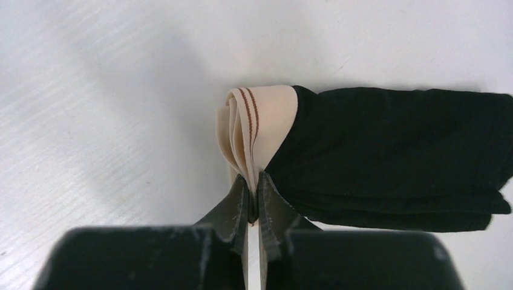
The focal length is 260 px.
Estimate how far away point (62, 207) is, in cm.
13.2
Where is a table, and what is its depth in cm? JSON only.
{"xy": [91, 121], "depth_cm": 12.9}
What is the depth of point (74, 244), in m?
0.031
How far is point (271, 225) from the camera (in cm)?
7.6
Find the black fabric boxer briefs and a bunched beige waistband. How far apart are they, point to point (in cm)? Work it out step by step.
Black fabric boxer briefs: pixel (392, 157), depth: about 16.8 cm
Bunched beige waistband: pixel (266, 118), depth: about 12.9 cm
Gap across the image: about 8.7 cm
Depth gap = 16.8 - 12.9 = 3.9 cm
Straight-line distance = sqrt(gap across the image^2 + depth gap^2) = sqrt(8.7^2 + 3.9^2) = 9.5 cm
